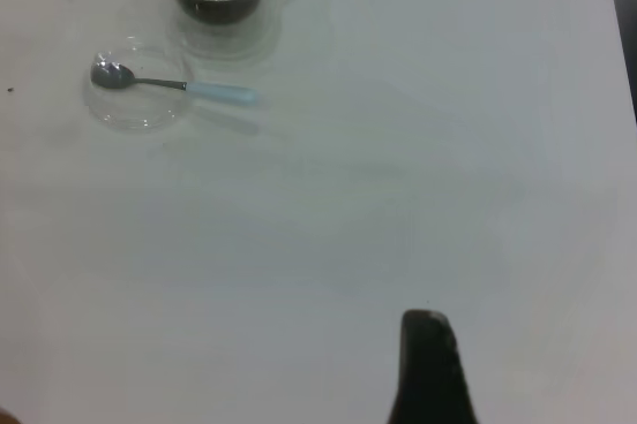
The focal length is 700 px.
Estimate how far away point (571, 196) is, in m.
0.537
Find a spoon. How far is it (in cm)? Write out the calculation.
Pixel: (114, 75)
Edges: (90, 71), (254, 103)
Apparent size = sqrt((254 - 90)**2 + (103 - 71)**2) = 167 px
Physical size ~ 13.4 cm
Distance from the camera = focal length * physical size / apparent size = 700 * 13.4 / 167 = 56.2 cm
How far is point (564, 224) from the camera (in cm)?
52.4
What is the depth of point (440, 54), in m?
0.607
